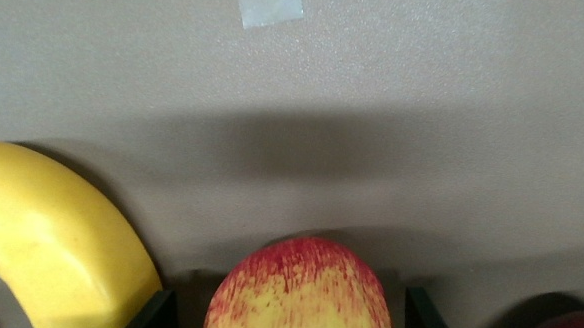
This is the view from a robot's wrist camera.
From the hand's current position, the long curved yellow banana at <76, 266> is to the left.
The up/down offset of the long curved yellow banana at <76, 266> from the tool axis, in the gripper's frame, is 2.7 cm up.
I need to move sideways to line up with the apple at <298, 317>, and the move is 0.5 cm right.
